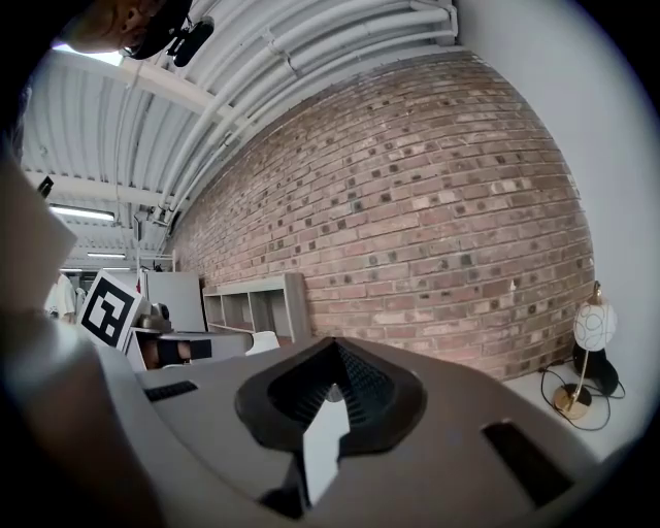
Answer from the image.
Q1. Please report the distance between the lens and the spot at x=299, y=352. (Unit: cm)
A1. About 8.3 cm from the camera.

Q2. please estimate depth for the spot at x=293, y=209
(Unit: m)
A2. It's 0.793 m away.

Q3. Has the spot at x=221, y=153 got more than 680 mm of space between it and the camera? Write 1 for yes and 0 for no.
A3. 1

